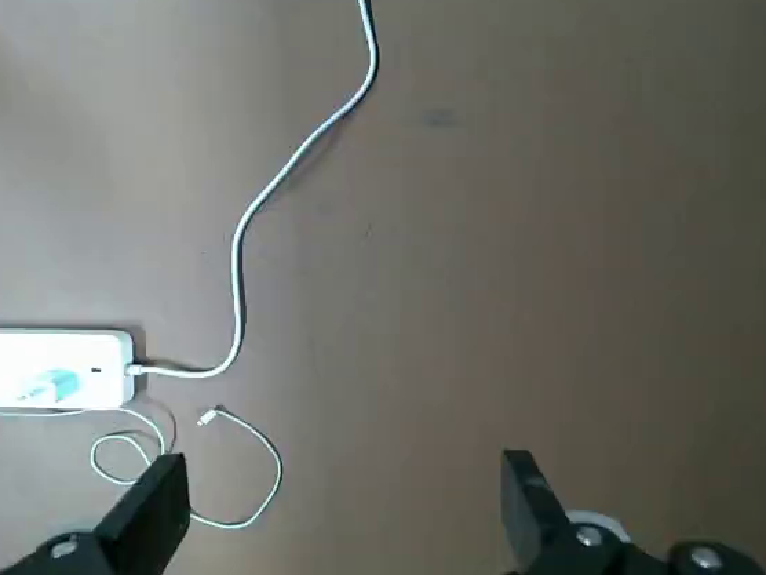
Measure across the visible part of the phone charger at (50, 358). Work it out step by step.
Physical size ~ 9.2 cm
Endpoints: (50, 330), (50, 408)
Size in the image = 408 - 330 = 78 px
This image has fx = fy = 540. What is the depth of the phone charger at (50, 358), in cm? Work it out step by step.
Distance from the camera = focal length * physical size / size in the image = 540 * 9.2 / 78 = 63.7 cm
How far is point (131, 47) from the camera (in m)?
0.600
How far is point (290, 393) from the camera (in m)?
0.634
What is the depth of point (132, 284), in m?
0.626
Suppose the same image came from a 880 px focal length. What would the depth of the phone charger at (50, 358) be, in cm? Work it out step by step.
Distance from the camera = focal length * physical size / size in the image = 880 * 9.2 / 78 = 103.8 cm
